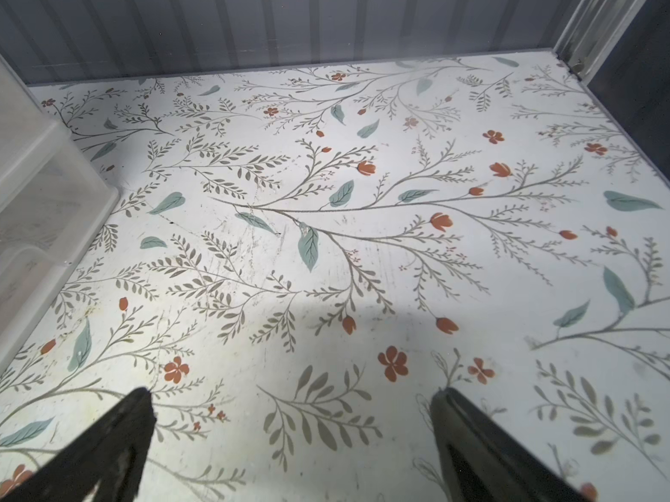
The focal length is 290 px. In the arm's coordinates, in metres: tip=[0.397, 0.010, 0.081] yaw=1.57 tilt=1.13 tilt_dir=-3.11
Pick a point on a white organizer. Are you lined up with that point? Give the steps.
White organizer: pixel (5, 201)
Spot straight below the gripper: (308, 433)
Offset right in the picture ~ -0.178 m
Offset up in the picture ~ 0.105 m
Picture right, in the arm's axes = (cos(yaw), sin(yaw)) = (cos(1.57), sin(1.57)) = (0.001, 1.000)
Picture up, in the arm's axes = (-sin(yaw), cos(yaw)) = (-1.000, 0.001)
Move = offset right * picture right + offset up * picture up = -0.178 * (0.001, 1.000) + 0.105 * (-1.000, 0.001) = (-0.105, -0.178) m
Target = tip + move = (0.397, 0.010) + (-0.105, -0.178) = (0.292, -0.168) m
Distance to move = sqrt((-0.105)**2 + (-0.178)**2) = 0.207 m
Lined up (within 0.02 m)? 0.207 >= 0.02, so no
